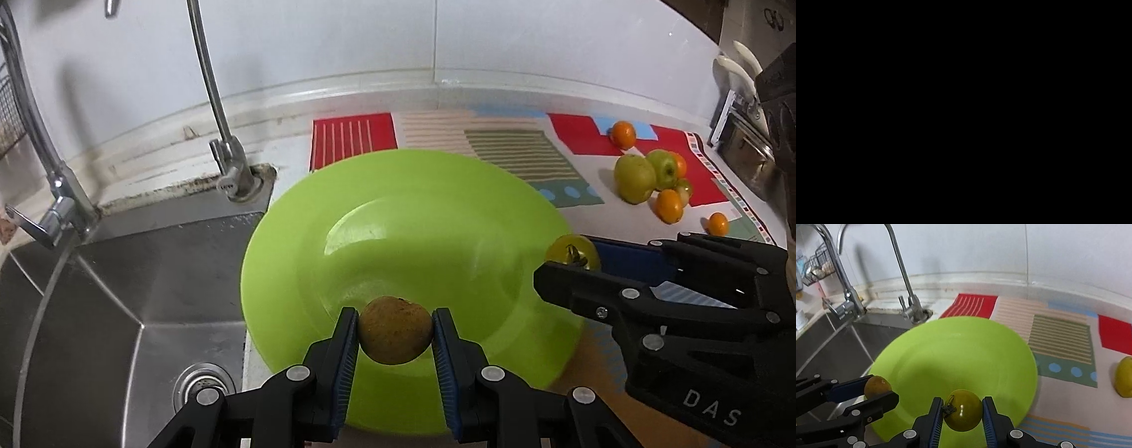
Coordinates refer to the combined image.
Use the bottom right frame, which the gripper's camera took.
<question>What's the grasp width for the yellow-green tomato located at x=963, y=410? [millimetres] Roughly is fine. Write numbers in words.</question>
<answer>twenty-six millimetres</answer>
